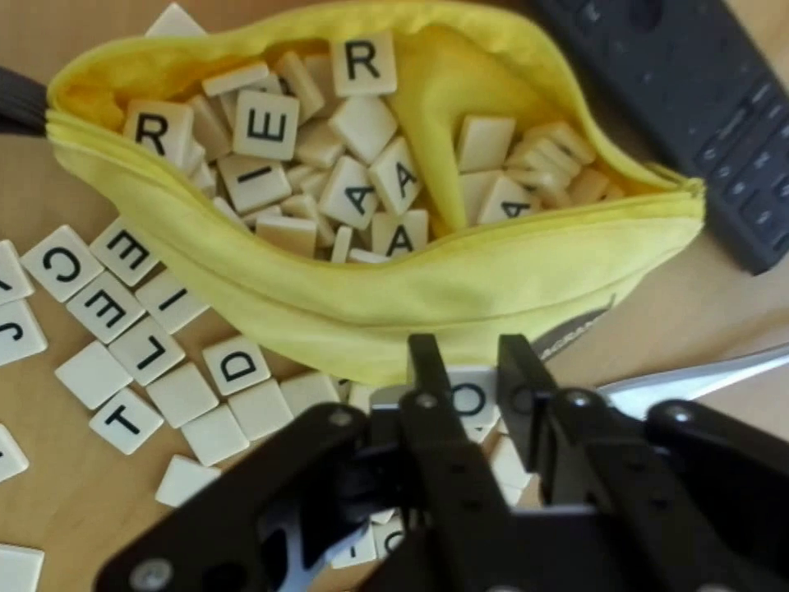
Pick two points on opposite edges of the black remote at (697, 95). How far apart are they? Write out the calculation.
Real size ≈ 4.6 cm
Opposite edges: (648, 136), (756, 48)
Apparent size = √((756 − 648)² + (136 − 48)²) = 139 px
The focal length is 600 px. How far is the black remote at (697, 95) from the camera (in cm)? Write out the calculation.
Depth = focal length × real size / apparent size = 600 × 4.6 / 139 = 19.9 cm
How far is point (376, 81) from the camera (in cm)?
18.3
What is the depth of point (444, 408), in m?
0.125
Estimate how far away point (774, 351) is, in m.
0.253
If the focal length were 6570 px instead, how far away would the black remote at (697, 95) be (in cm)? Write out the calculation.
Depth = focal length × real size / apparent size = 6570 × 4.6 / 139 = 217.4 cm
